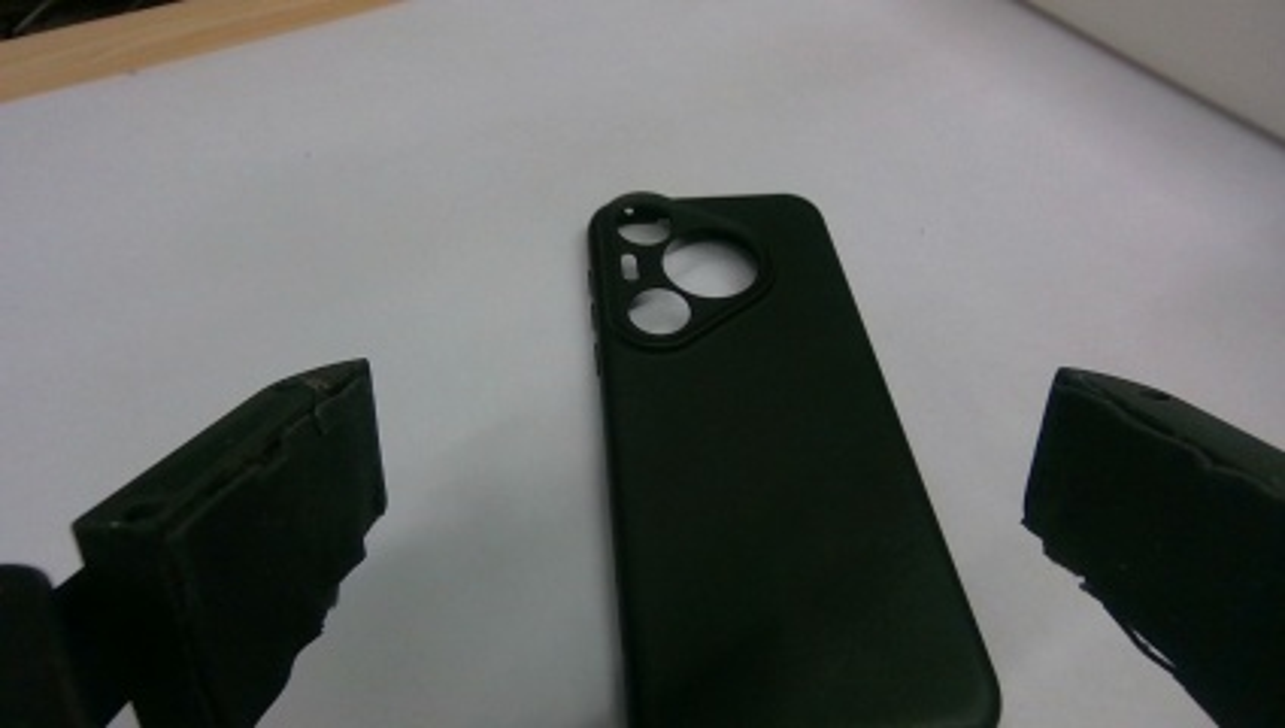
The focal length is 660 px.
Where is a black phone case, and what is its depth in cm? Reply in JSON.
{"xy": [801, 629], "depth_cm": 13.9}
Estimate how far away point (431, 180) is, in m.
0.234
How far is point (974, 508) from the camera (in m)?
0.167
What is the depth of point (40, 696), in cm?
4.8
